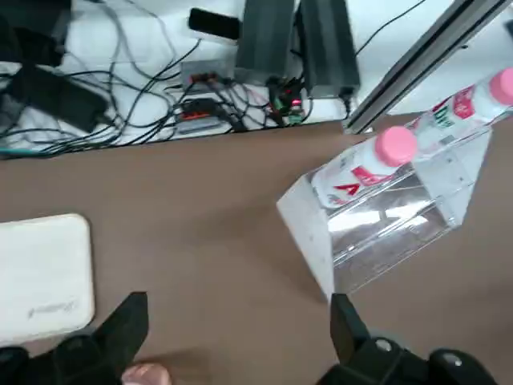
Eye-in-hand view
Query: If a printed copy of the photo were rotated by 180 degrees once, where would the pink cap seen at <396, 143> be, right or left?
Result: left
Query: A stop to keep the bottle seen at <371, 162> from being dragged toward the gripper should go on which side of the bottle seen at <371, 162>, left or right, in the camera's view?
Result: left
